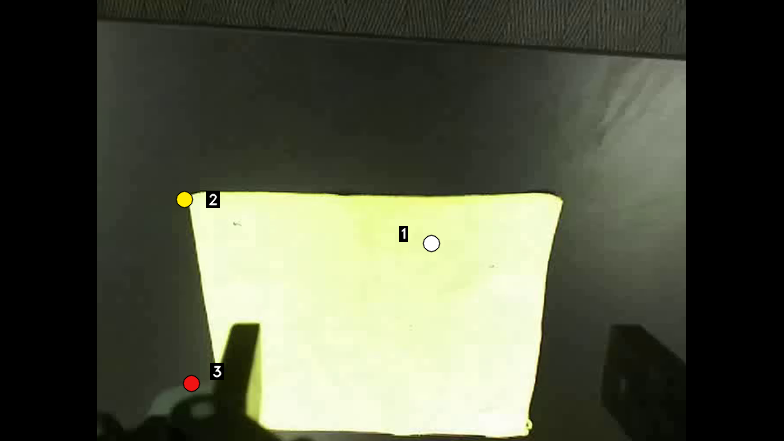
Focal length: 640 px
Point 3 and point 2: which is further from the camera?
point 3
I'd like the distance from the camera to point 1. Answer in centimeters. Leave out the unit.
65.5
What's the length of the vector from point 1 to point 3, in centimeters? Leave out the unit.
33.1
